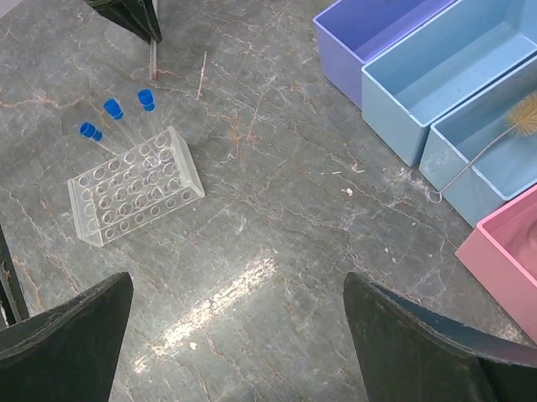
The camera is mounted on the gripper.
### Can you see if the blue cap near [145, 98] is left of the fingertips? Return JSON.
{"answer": true}

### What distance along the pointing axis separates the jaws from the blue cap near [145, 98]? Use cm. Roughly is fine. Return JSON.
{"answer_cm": 24}

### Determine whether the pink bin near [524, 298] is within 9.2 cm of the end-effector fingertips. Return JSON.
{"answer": false}

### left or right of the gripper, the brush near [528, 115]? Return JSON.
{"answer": "right"}

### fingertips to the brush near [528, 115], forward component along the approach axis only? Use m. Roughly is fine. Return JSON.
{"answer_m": 0.16}

